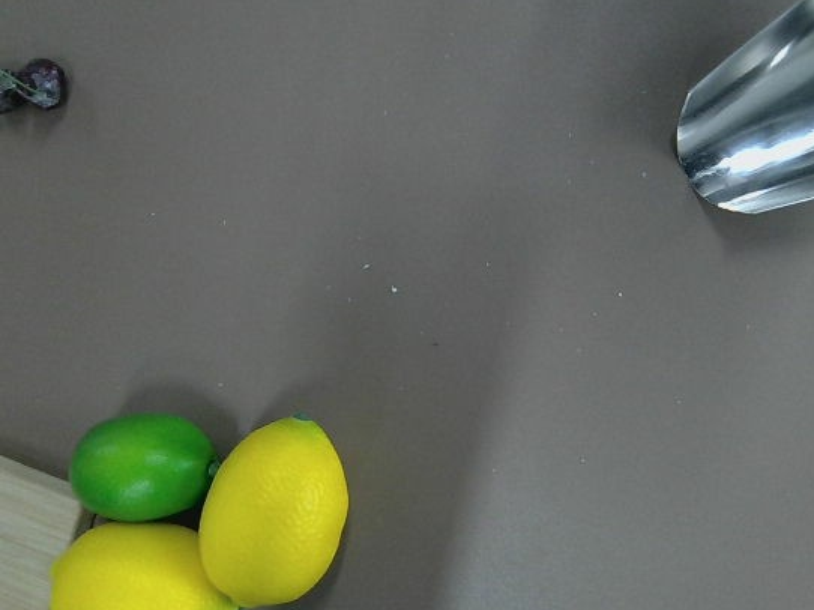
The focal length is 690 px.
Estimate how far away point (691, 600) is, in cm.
35.1
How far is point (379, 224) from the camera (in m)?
0.371
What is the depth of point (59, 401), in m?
0.385
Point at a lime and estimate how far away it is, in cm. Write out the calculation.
Position in the image: (144, 466)
Edges: (143, 413), (143, 520)
Size in pixels = 520 - 413 = 107 px
Physical size: about 5.1 cm
Depth = focal length * physical size / size in pixels = 690 * 5.1 / 107 = 32.9 cm
